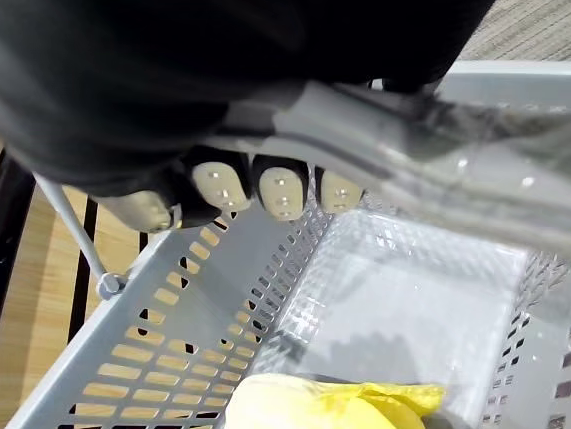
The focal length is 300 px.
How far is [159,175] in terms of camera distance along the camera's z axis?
8.3cm

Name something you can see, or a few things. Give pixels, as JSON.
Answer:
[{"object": "perforated wall", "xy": [166, 361]}, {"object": "cabbage", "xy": [326, 421]}]

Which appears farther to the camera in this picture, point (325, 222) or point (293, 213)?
point (325, 222)

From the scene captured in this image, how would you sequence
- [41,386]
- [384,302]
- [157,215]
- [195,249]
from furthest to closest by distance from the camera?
[384,302]
[195,249]
[41,386]
[157,215]

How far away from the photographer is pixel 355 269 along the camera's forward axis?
1.129ft

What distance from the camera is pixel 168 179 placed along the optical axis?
0.09 metres

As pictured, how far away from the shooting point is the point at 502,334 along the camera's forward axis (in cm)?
26.6

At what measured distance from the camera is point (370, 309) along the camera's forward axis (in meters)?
0.32

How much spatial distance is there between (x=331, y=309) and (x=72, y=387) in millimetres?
236

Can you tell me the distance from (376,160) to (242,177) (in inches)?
1.63

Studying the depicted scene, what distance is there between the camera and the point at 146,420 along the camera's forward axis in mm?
215

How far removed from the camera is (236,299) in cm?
27.5

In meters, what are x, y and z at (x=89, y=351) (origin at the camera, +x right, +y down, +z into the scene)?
(-0.113, 0.079, 0.169)

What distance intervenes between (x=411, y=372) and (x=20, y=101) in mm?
319

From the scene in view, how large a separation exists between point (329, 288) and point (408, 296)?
8.2 centimetres

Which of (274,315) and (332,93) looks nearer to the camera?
(332,93)

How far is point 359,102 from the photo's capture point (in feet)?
0.20

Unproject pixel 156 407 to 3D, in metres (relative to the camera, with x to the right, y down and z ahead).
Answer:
(-0.097, 0.146, 0.221)
